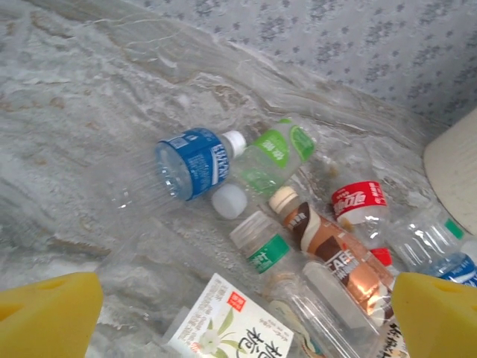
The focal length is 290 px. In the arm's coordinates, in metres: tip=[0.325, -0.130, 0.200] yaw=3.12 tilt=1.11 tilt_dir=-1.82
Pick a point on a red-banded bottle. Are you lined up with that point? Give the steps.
Red-banded bottle: at (359, 203)
Going straight down, the gripper lands at: (153, 344)
Gap right in the picture ≈ 0.197 m
Gap up in the picture ≈ 0.146 m
Picture right, in the arm's axes = (cos(yaw), sin(yaw)) = (cos(3.12), sin(3.12)) = (-1.000, 0.022)
Picture up, in the arm's axes = (-sin(yaw), cos(yaw)) = (-0.022, -1.000)
Move = gap right * picture right + gap up * picture up = 0.197 * (-1.000, 0.022) + 0.146 * (-0.022, -1.000) = (-0.200, -0.142) m
Goal = tip + move = (0.325, -0.130) + (-0.200, -0.142) = (0.125, -0.272) m
Length of the move = sqrt((-0.200)^2 + (-0.142)^2) = 0.245 m
Lined up (within 0.02 m)? 0.245 >= 0.02, so no
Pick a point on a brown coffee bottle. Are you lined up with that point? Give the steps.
Brown coffee bottle: at (320, 239)
Going straight down, the gripper lands at: (153, 344)
Gap right in the picture ≈ 0.144 m
Gap up in the picture ≈ 0.097 m
Picture right, in the arm's axes = (cos(yaw), sin(yaw)) = (cos(3.12), sin(3.12)) = (-1.000, 0.022)
Picture up, in the arm's axes = (-sin(yaw), cos(yaw)) = (-0.022, -1.000)
Move = gap right * picture right + gap up * picture up = 0.144 * (-1.000, 0.022) + 0.097 * (-0.022, -1.000) = (-0.146, -0.094) m
Goal = tip + move = (0.325, -0.130) + (-0.146, -0.094) = (0.179, -0.224) m
Length of the move = sqrt((-0.146)^2 + (-0.094)^2) = 0.174 m
Lined up (within 0.02 m)? 0.174 >= 0.02, so no
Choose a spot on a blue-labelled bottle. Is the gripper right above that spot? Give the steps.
Blue-labelled bottle: at (194, 162)
Going straight down, the gripper lands at: (153, 344)
Gap right in the picture ≈ 0.002 m
Gap up in the picture ≈ 0.136 m
Picture right, in the arm's axes = (cos(yaw), sin(yaw)) = (cos(3.12), sin(3.12)) = (-1.000, 0.022)
Picture up, in the arm's axes = (-sin(yaw), cos(yaw)) = (-0.022, -1.000)
Move = gap right * picture right + gap up * picture up = 0.002 * (-1.000, 0.022) + 0.136 * (-0.022, -1.000) = (-0.005, -0.136) m
Goal = tip + move = (0.325, -0.130) + (-0.005, -0.136) = (0.320, -0.266) m
Length of the move = sqrt((-0.005)^2 + (-0.136)^2) = 0.136 m
Lined up (within 0.02 m)? 0.136 >= 0.02, so no
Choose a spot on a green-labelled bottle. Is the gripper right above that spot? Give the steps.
Green-labelled bottle: at (276, 153)
Going straight down, the gripper lands at: (153, 344)
Gap right in the picture ≈ 0.087 m
Gap up in the picture ≈ 0.177 m
Picture right, in the arm's axes = (cos(yaw), sin(yaw)) = (cos(3.12), sin(3.12)) = (-1.000, 0.022)
Picture up, in the arm's axes = (-sin(yaw), cos(yaw)) = (-0.022, -1.000)
Move = gap right * picture right + gap up * picture up = 0.087 * (-1.000, 0.022) + 0.177 * (-0.022, -1.000) = (-0.091, -0.175) m
Goal = tip + move = (0.325, -0.130) + (-0.091, -0.175) = (0.234, -0.305) m
Length of the move = sqrt((-0.091)^2 + (-0.175)^2) = 0.197 m
Lined up (within 0.02 m)? 0.197 >= 0.02, so no
